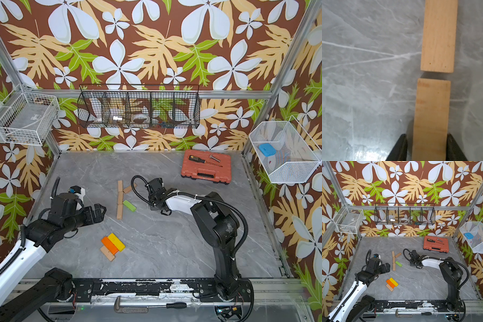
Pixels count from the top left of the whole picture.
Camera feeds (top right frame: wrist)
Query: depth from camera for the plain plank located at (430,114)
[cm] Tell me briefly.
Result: It's about 8 cm away.
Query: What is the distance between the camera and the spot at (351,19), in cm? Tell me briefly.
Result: The spot at (351,19) sits about 11 cm away.
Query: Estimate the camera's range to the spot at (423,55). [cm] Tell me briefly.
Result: Estimated at 9 cm.
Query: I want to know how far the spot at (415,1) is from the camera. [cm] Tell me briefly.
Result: About 10 cm.
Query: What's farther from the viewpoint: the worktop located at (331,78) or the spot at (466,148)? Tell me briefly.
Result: The farther one is the worktop located at (331,78).
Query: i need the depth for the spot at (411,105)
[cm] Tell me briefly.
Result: Approximately 10 cm.
